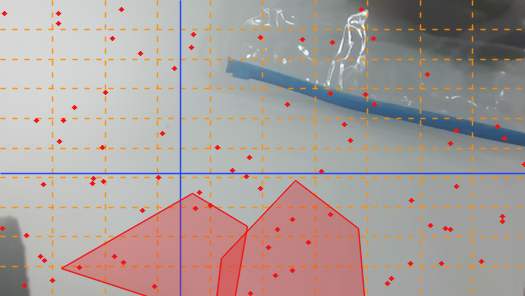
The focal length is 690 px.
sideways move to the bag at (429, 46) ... Right: 4.2 inches
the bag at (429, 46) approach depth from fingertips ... 13.0 inches
